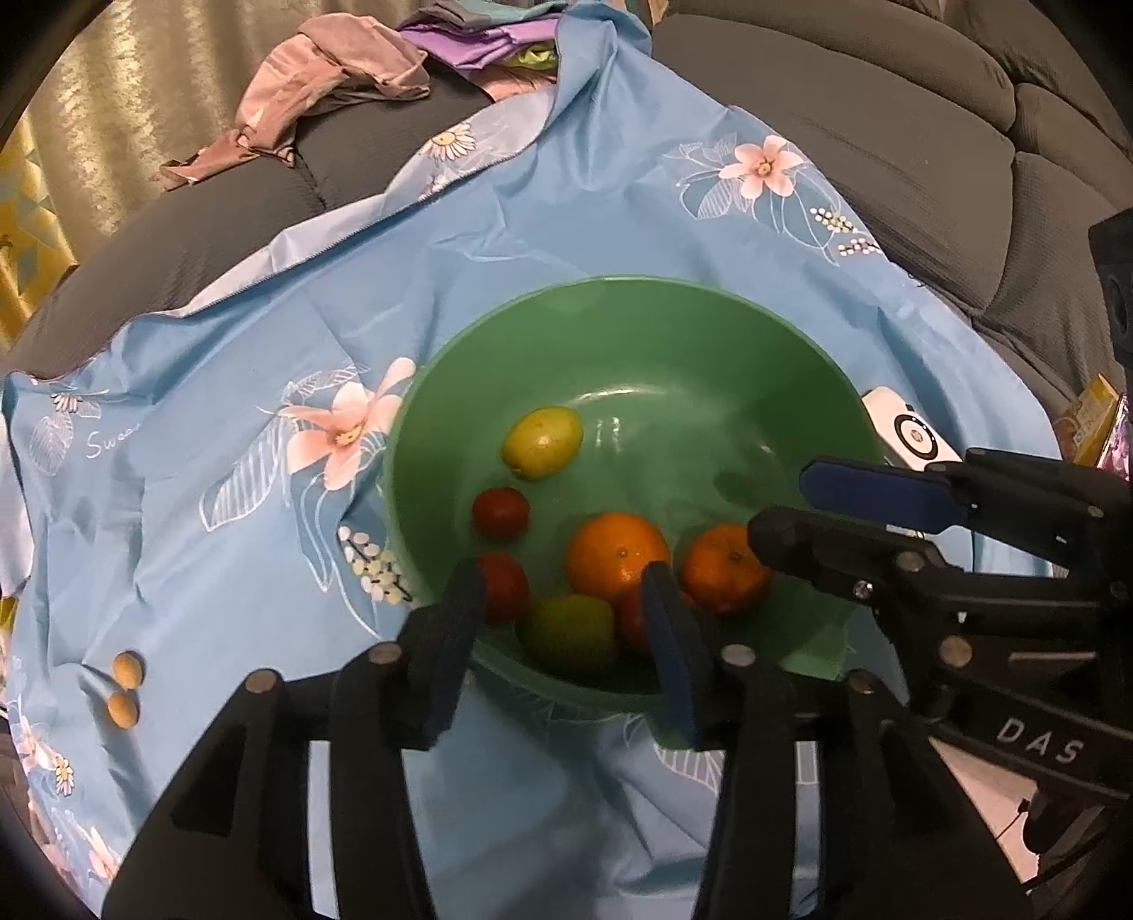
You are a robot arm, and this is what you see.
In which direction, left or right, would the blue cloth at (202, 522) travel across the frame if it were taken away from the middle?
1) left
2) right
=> 1
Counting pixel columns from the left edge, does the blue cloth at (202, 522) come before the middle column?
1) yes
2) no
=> 1
